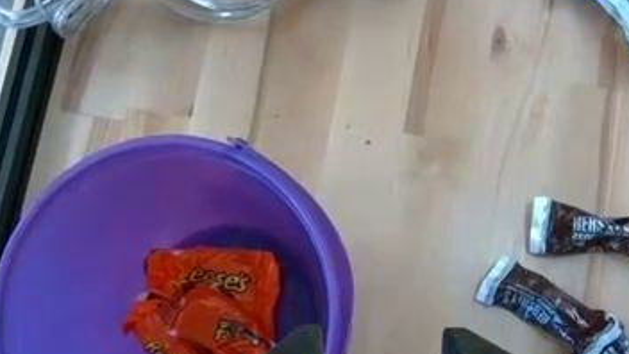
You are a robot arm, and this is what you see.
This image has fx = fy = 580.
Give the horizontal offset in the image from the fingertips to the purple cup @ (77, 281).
Roughly 13.5 centimetres left for the purple cup @ (77, 281).
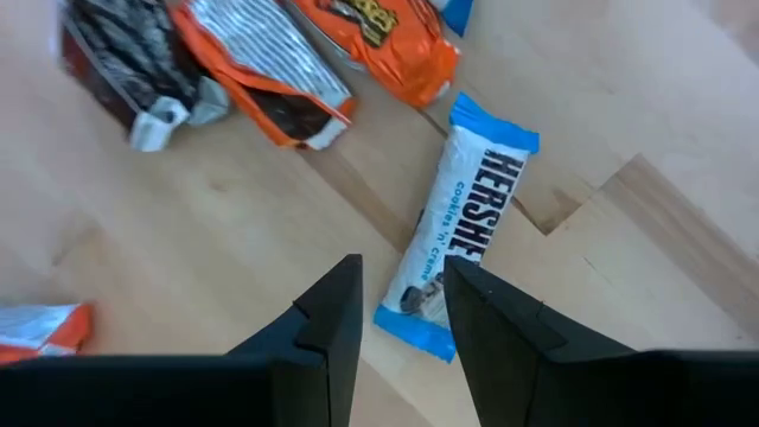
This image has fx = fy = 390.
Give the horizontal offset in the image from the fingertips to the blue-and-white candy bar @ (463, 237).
Roughly 1.9 centimetres right for the blue-and-white candy bar @ (463, 237).
